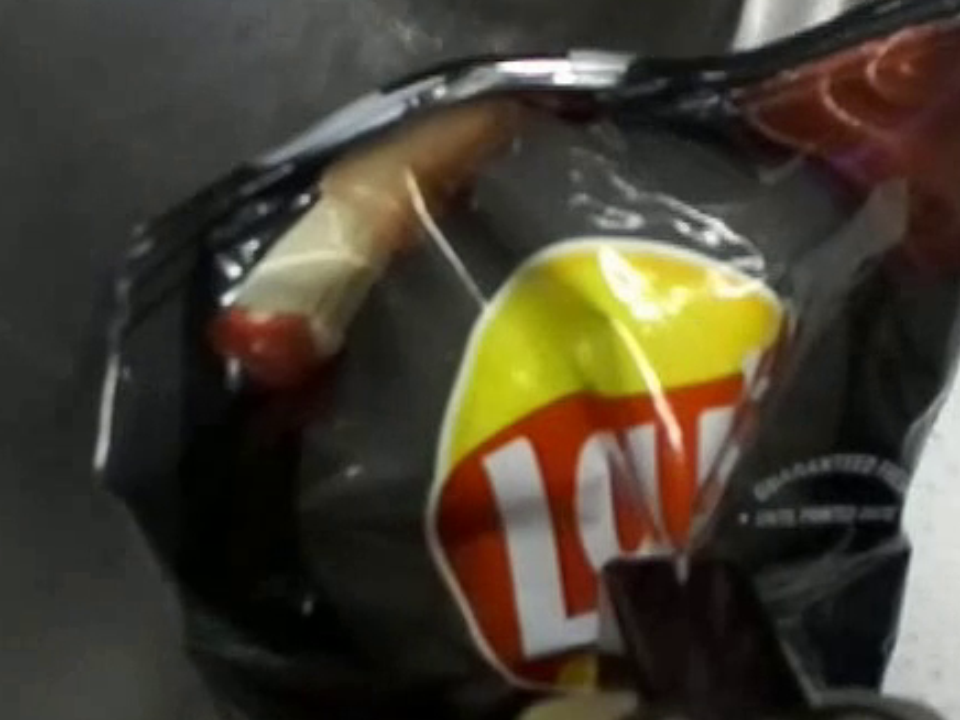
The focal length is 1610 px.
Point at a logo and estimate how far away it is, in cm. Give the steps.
Location: (622, 340)
Opposite edges: (479, 647), (666, 246)
Span in the image = sqrt((666 - 479)^2 + (647 - 246)^2) = 442 px
Actual span: about 4.5 cm
Depth = focal length * actual span / span in the image = 1610 * 4.5 / 442 = 16.4 cm
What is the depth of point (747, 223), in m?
0.166
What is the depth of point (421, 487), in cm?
16.8
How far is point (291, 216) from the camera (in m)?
0.169
